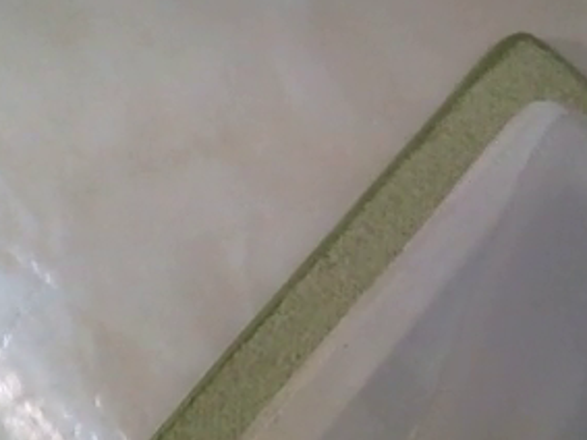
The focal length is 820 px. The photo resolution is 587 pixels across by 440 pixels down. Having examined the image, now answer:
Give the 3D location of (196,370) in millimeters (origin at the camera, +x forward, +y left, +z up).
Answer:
(101, 12, -18)

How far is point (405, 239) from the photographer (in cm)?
9.9

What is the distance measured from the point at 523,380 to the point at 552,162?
26mm

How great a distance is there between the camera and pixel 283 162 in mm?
101

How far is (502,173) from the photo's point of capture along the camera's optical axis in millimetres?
96

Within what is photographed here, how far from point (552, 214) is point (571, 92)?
1.6 centimetres

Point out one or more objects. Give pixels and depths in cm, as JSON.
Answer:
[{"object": "open card holder", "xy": [256, 399], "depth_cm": 10.0}]

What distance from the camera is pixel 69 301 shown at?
10.3 cm

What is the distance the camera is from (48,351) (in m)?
0.103

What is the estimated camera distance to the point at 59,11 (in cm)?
10.4

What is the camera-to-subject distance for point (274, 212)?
3.97 inches

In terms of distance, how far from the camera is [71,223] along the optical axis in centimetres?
10.3

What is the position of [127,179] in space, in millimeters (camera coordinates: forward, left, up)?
(103, 20, 5)

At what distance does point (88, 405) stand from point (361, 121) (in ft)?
0.156

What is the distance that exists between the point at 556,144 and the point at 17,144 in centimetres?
6.5
